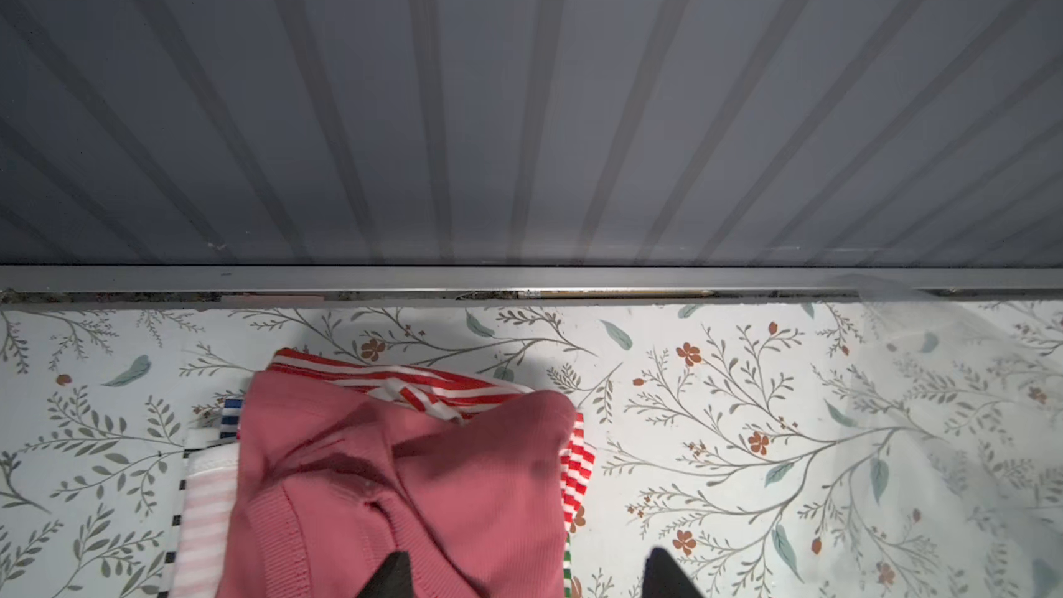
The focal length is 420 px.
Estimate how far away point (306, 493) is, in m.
0.199
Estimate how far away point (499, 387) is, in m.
0.242
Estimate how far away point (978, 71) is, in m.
0.231
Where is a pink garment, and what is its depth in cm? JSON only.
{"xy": [365, 480], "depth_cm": 19.9}
